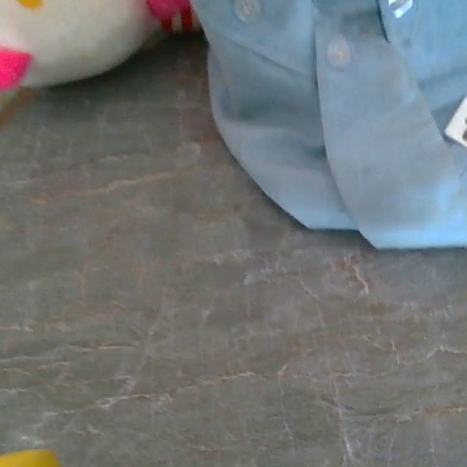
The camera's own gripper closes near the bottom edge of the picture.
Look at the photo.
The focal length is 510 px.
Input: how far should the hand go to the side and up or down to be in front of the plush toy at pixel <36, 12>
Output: About 13.6 centimeters to the left and 8.2 centimeters up.
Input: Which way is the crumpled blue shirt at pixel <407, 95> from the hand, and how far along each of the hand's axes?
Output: 4.2 centimeters to the right, 4.8 centimeters up and 15.5 centimeters forward in the gripper frame.
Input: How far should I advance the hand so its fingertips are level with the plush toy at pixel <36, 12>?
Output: The plush toy at pixel <36, 12>: 21.3 centimeters.
